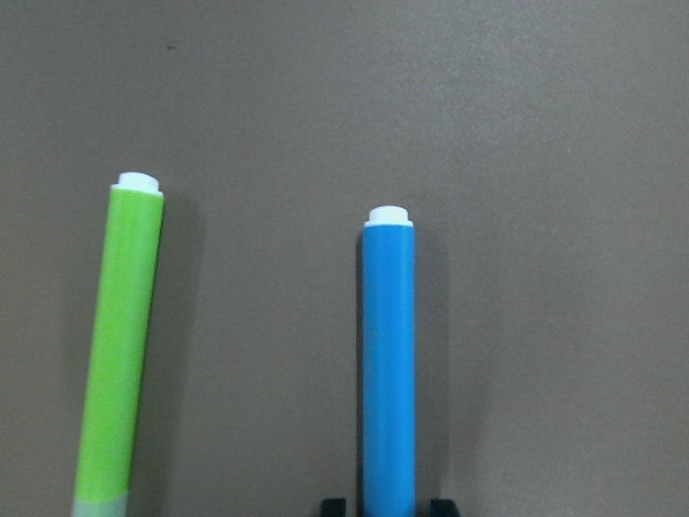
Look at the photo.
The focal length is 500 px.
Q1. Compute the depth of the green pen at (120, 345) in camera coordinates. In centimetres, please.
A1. 14.6 centimetres or so.

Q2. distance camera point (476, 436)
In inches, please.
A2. About 6.1 inches.

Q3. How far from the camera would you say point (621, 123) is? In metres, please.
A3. Roughly 0.159 metres.

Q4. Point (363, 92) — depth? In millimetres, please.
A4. I'd say 160 millimetres.

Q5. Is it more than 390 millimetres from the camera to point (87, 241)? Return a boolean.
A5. false

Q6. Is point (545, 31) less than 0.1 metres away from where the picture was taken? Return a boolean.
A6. false

